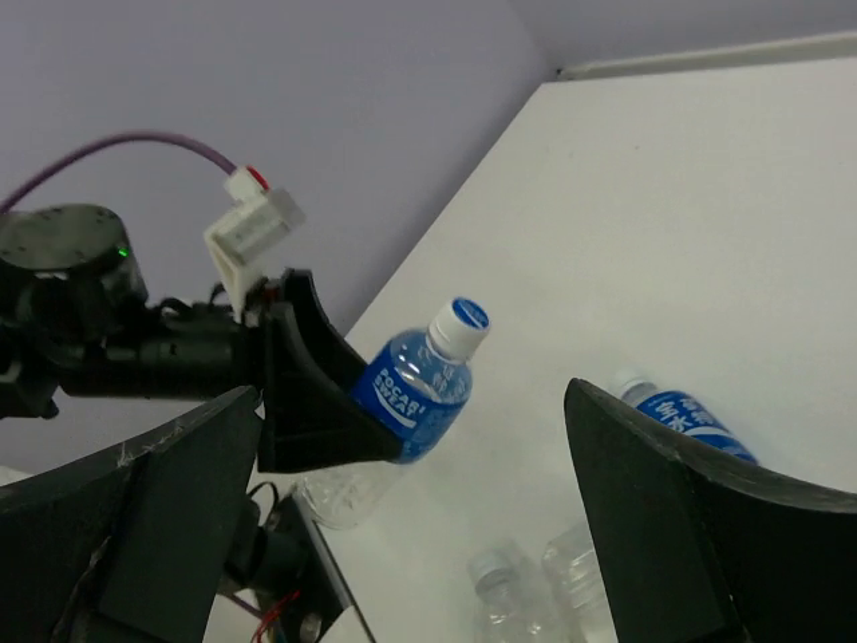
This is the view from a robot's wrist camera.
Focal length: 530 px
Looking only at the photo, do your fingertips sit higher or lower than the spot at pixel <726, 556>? higher
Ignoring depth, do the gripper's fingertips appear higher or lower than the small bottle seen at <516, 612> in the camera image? higher
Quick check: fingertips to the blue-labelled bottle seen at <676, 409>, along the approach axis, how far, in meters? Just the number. 0.110
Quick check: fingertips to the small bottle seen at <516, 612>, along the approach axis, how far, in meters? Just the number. 0.008
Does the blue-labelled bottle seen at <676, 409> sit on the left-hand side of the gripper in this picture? no
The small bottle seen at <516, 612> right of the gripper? yes
